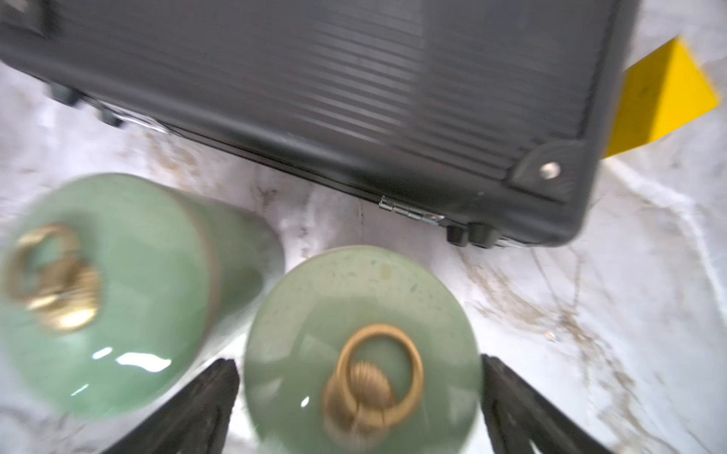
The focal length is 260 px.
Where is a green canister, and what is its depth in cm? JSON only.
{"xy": [362, 374], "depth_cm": 7.1}
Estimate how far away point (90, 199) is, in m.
0.082
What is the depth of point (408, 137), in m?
0.109
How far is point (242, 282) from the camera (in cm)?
10.9
